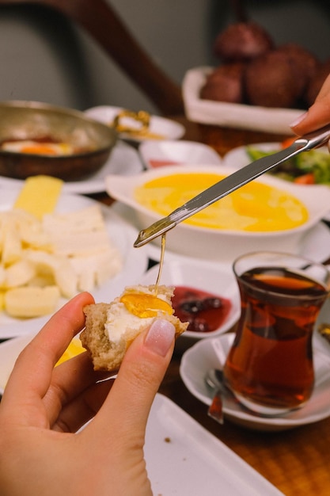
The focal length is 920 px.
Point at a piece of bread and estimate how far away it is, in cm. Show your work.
Pixel: (125, 322)
Opposite edges: (86, 349), (173, 288)
Size in the image = sqrt((173 - 86)^2 + (349 - 288)^2) = 106 px
True size: about 5.1 cm
Distance from the camera = focal length * true size / size in the image = 920 * 5.1 / 106 = 44.3 cm
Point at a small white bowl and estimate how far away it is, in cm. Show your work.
Pixel: (153, 127)
Opposite edges: (85, 111), (183, 133)
Size in the image = sqrt((183 - 85)^2 + (133 - 111)^2) = 100 px
True size: about 12.0 cm
Distance from the camera = focal length * true size / size in the image = 920 * 12.0 / 100 = 110.4 cm
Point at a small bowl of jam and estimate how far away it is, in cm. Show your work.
Pixel: (200, 295)
Opposite edges: (164, 263), (233, 326)
Size in the image = sqrt((233 - 164)^2 + (326 - 263)^2) = 93 px
True size: about 6.3 cm
Distance from the camera = focal length * true size / size in the image = 920 * 6.3 / 93 = 62.3 cm
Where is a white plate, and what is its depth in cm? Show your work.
Pixel: (194, 459)
Opposite edges: (146, 429), (279, 495)
Size in the image = sqrt((279 - 146)^2 + (495 - 429)^2) = 148 px
True size: about 8.0 cm
Distance from the camera = focal length * true size / size in the image = 920 * 8.0 / 148 = 49.7 cm
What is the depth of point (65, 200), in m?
0.777
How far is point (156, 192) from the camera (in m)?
0.763
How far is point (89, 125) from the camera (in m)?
0.928
